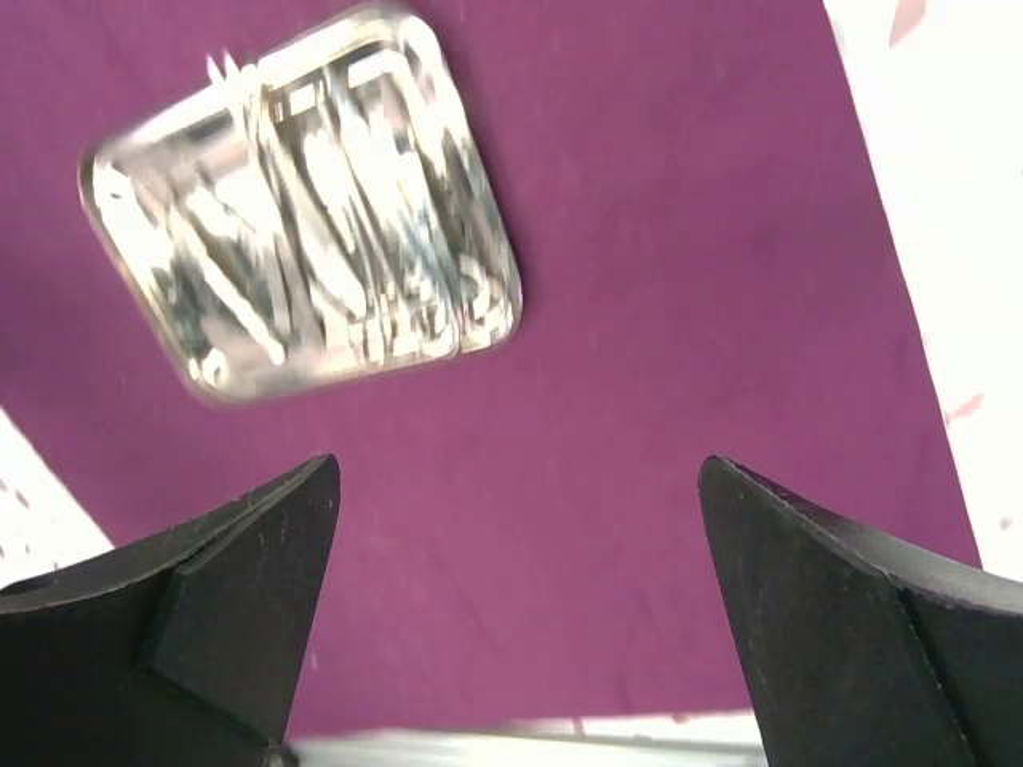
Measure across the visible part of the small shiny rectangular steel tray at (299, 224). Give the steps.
True span: about 17.0 cm
Edges: (242, 67), (351, 376)
Span in pixels = sqrt((351 - 242)^2 + (376 - 67)^2) = 328 px
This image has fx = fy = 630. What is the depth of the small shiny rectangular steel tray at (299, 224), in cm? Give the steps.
Depth = focal length * true span / span in pixels = 630 * 17.0 / 328 = 32.7 cm
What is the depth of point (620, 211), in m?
0.29
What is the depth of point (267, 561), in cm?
10.7
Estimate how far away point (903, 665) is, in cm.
7.0
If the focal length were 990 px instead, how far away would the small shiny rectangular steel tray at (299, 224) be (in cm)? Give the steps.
Depth = focal length * true span / span in pixels = 990 * 17.0 / 328 = 51.3 cm
